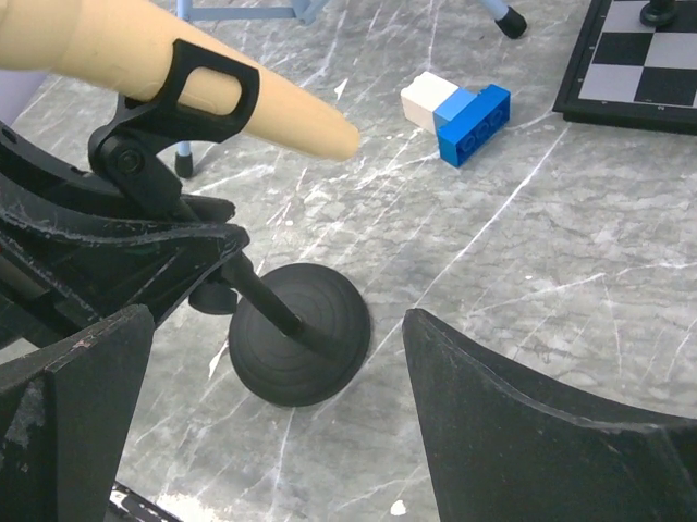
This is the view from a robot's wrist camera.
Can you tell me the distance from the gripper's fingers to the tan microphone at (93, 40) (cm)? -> about 10.3 centimeters
